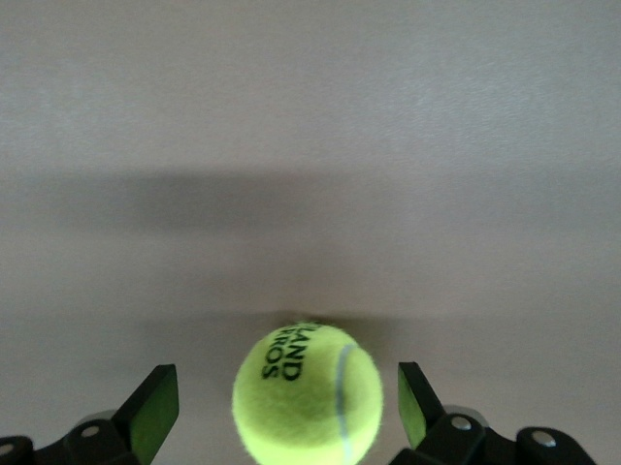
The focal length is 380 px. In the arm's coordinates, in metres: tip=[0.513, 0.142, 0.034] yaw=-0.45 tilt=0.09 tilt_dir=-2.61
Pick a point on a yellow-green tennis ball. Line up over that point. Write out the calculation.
Yellow-green tennis ball: pixel (309, 397)
Spot straight below the gripper: (288, 370)
Offset right in the picture ≈ 0.010 m
Offset up in the picture ≈ -0.001 m
Picture right, in the arm's axes = (cos(yaw), sin(yaw)) = (cos(-0.45), sin(-0.45)) = (0.900, -0.435)
Picture up, in the arm's axes = (-sin(yaw), cos(yaw)) = (0.435, 0.900)
Move = offset right × picture right + offset up × picture up = 0.010 × (0.900, -0.435) + (-0.001) × (0.435, 0.900) = (0.009, -0.005) m
New position = tip + move = (0.513, 0.142) + (0.009, -0.005) = (0.522, 0.137) m
Length of the move = √(0.009² + (-0.005)²) = 0.010 m
Lined up before the move (within 0.02 m)? 0.010 < 0.02, so yes
